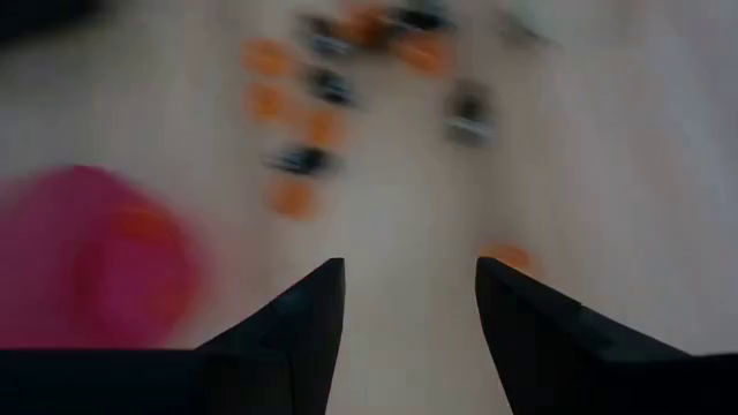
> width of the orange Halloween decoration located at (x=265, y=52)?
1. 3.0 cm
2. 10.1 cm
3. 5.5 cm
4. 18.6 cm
1.
